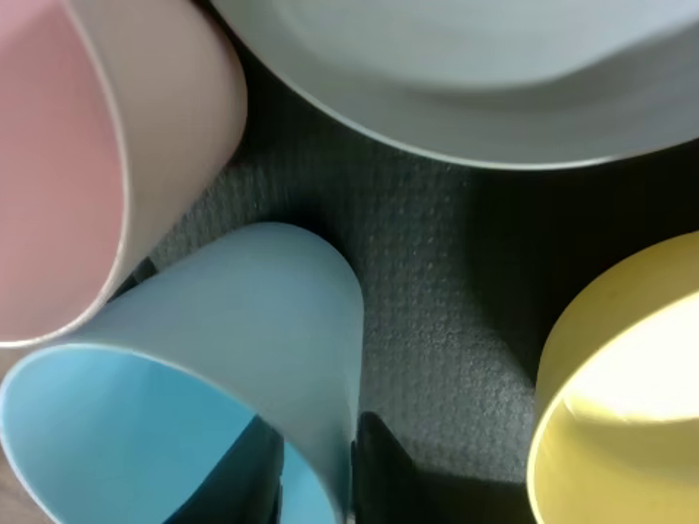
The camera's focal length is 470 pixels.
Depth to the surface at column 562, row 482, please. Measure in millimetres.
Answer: 152 millimetres or so.
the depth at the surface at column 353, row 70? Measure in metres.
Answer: Close to 0.130 metres.
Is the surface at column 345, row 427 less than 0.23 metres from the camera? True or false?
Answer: true
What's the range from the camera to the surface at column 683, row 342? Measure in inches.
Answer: I'd estimate 6.1 inches.
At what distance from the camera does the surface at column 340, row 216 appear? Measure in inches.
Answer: 6.2 inches.
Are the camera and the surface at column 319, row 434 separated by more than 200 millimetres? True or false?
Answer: false
